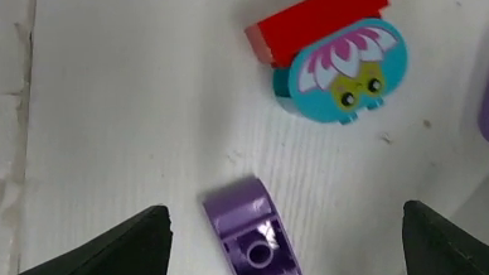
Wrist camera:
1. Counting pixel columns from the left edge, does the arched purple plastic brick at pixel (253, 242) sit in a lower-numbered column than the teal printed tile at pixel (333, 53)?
Yes
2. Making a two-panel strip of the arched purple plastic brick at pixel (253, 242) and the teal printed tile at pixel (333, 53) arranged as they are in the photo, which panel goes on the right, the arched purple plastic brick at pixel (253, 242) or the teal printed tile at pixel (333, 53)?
The teal printed tile
